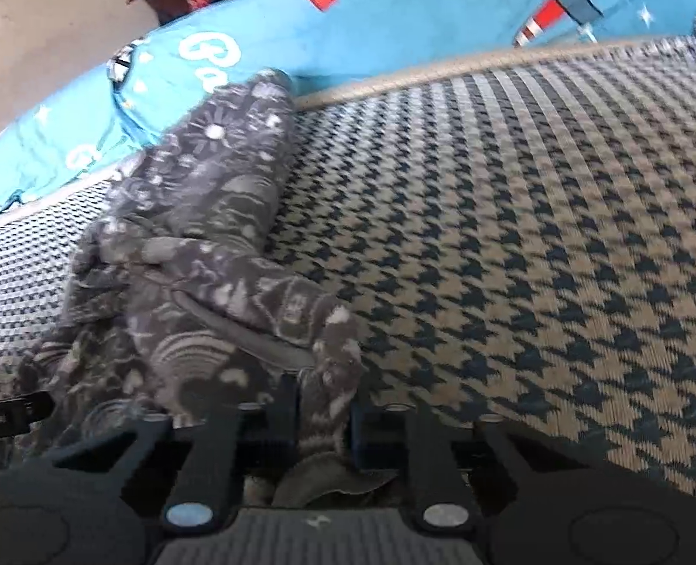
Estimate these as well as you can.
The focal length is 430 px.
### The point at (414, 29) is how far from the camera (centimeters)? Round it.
Depth: 46 centimeters.

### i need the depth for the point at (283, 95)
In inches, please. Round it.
16 inches from the camera.

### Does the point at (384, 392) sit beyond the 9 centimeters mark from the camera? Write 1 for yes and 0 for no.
1

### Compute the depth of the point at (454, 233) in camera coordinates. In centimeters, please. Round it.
Its depth is about 26 centimeters.

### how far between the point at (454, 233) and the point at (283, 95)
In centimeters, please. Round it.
About 26 centimeters.

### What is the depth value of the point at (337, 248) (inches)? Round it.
About 11 inches from the camera.

